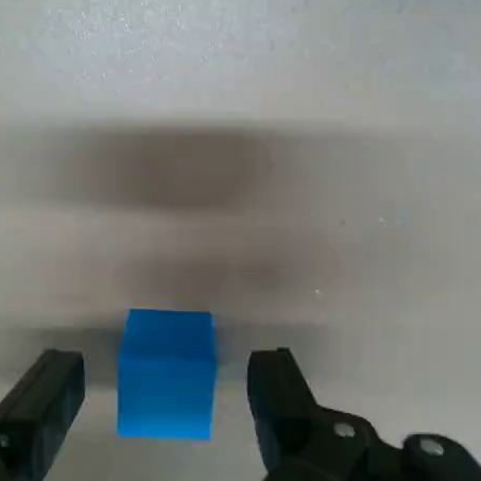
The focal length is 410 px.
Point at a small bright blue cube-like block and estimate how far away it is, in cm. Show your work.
Position in the image: (167, 358)
Endpoints: (163, 438), (170, 312)
Span in the image = sqrt((170 - 163)^2 + (438 - 312)^2) = 126 px
Actual span: about 4.7 cm
Distance = focal length * actual span / span in the image = 410 * 4.7 / 126 = 15.3 cm
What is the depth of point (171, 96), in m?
0.147
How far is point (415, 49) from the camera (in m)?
0.146
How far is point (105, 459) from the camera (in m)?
0.198
